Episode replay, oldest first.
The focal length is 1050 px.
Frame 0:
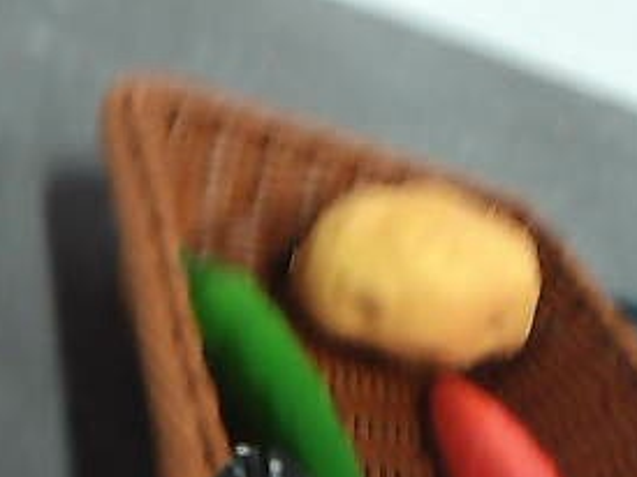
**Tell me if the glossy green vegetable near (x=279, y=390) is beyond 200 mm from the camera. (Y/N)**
Y

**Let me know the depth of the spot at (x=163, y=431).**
Relative to the camera, the spot at (x=163, y=431) sits at a depth of 226 mm.

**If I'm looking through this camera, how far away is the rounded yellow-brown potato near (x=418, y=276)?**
Along the camera's viewing axis, the rounded yellow-brown potato near (x=418, y=276) is 348 mm out.

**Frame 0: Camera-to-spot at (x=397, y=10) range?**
From the look of it, the spot at (x=397, y=10) is 839 mm from the camera.

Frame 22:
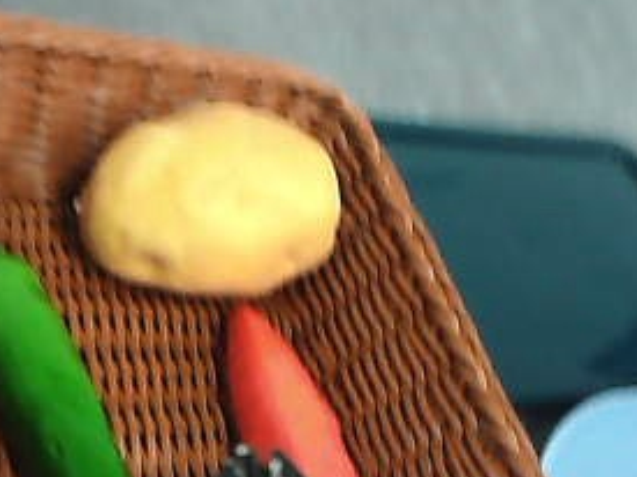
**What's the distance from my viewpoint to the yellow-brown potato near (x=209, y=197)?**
From the look of it, the yellow-brown potato near (x=209, y=197) is 328 mm from the camera.

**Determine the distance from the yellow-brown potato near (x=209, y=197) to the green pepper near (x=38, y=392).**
The direct distance between the yellow-brown potato near (x=209, y=197) and the green pepper near (x=38, y=392) works out to 83 mm.

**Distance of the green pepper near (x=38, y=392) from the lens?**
The estimated depth of the green pepper near (x=38, y=392) from the camera is 282 mm.

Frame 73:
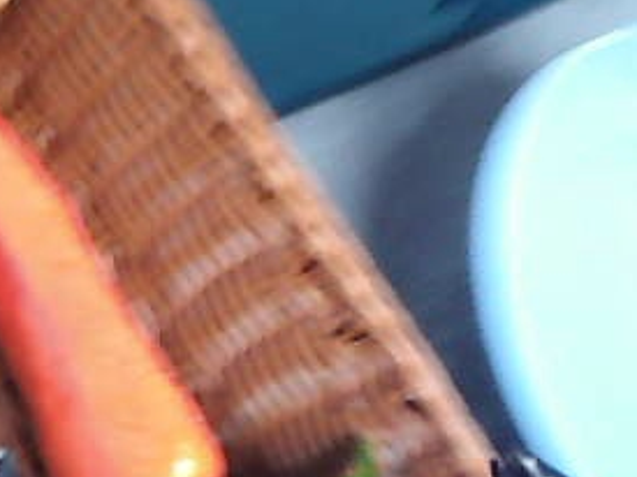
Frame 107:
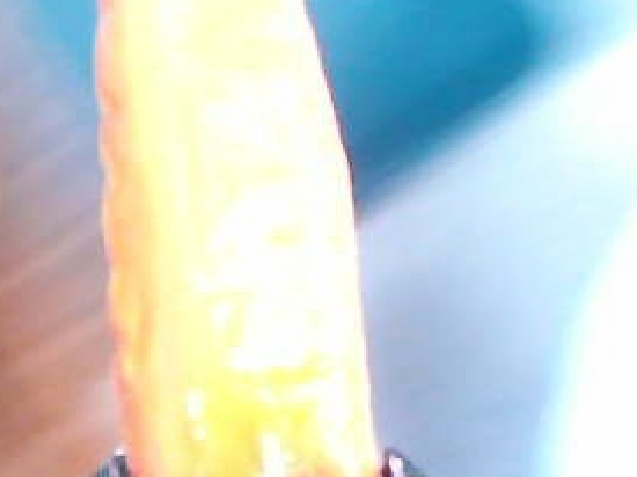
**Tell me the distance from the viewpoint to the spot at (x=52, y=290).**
The range from the camera to the spot at (x=52, y=290) is 303 mm.

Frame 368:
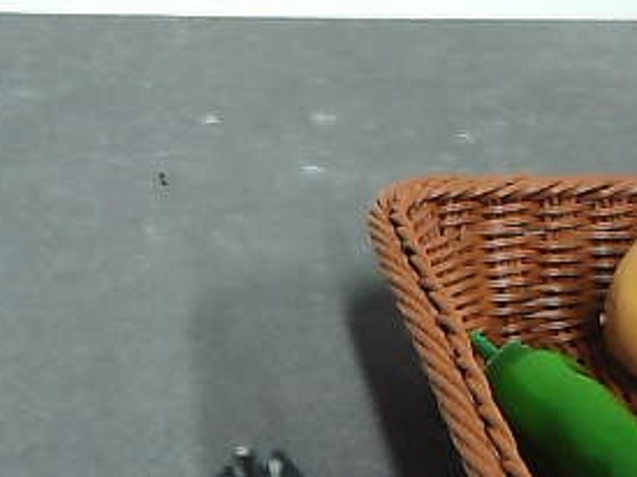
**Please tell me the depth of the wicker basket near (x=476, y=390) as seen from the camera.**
The depth of the wicker basket near (x=476, y=390) is 270 mm.

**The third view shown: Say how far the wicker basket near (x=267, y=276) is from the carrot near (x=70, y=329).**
Taking depth into account, the wicker basket near (x=267, y=276) and the carrot near (x=70, y=329) are 54 mm apart.

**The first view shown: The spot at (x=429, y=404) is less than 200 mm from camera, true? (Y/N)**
N

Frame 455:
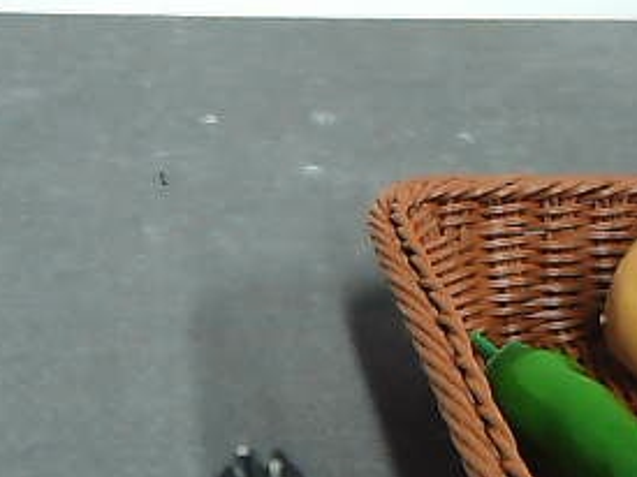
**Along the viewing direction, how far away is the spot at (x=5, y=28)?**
From the viewpoint of this photo, the spot at (x=5, y=28) is 709 mm away.

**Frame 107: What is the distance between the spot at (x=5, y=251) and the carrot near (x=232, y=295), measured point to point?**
The direct distance between the spot at (x=5, y=251) and the carrot near (x=232, y=295) works out to 210 mm.

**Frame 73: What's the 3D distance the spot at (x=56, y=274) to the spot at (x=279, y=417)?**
Between the spot at (x=56, y=274) and the spot at (x=279, y=417), the distance is 70 mm.

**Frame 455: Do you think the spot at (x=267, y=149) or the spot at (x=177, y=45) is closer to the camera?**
From the camera's viewpoint, the closer of the spot at (x=267, y=149) and the spot at (x=177, y=45) is the spot at (x=267, y=149).

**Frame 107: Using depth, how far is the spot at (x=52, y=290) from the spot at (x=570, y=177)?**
Going straight from the spot at (x=52, y=290) to the spot at (x=570, y=177) covers 203 mm.

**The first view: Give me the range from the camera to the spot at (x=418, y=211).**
The scene depth at the spot at (x=418, y=211) is 361 mm.

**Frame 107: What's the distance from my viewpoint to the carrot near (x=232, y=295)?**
The distance from the camera to the carrot near (x=232, y=295) comes out to 109 mm.

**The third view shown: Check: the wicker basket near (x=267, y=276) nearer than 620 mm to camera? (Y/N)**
Y

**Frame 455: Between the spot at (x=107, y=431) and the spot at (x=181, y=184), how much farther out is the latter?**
The depth of the spot at (x=181, y=184) minus the depth of the spot at (x=107, y=431) comes out to 170 mm.

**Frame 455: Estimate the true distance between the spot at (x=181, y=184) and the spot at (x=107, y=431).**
Taking depth into account, the spot at (x=181, y=184) and the spot at (x=107, y=431) are 193 mm apart.

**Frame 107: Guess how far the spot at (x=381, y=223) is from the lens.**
The camera is separated from the spot at (x=381, y=223) by 372 mm.

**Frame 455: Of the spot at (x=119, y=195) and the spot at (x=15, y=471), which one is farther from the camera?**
For the spot at (x=15, y=471) versus the spot at (x=119, y=195), the deeper object is the spot at (x=119, y=195).

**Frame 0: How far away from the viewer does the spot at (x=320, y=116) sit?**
The photo places the spot at (x=320, y=116) at a depth of 582 mm.

